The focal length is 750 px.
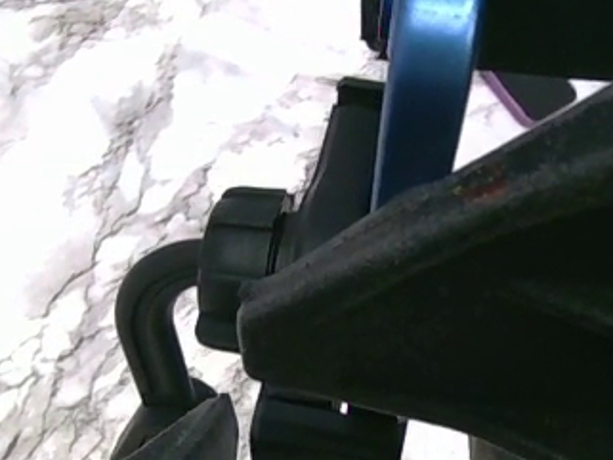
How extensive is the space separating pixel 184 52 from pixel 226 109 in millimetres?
43

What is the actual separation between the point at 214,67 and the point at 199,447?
0.368 m

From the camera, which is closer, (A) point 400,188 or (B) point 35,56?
(A) point 400,188

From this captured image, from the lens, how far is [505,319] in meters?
0.072

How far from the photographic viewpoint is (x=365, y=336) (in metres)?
0.080

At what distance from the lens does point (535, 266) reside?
0.067m

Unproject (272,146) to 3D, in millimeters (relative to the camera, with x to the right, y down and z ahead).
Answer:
(-19, -48, 448)

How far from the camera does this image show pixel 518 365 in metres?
0.076

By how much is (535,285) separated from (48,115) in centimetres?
37.3

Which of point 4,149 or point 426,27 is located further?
point 4,149

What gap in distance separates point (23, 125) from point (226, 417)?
0.298 m

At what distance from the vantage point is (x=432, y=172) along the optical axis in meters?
0.074

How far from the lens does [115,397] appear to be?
1.119 ft

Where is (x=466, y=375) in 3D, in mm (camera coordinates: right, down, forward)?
(18, 16, 80)

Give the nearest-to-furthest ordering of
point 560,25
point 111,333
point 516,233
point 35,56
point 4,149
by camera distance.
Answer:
point 516,233, point 560,25, point 111,333, point 4,149, point 35,56

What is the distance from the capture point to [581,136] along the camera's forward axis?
0.197ft

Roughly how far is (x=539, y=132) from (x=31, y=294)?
1.065 feet

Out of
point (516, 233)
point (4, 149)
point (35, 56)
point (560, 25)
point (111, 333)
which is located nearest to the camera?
point (516, 233)

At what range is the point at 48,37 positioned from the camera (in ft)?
1.406

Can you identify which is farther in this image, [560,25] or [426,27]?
[560,25]

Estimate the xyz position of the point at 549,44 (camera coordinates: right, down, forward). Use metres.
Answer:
(0.045, -0.034, 0.139)

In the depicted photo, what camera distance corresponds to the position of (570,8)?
0.133 metres
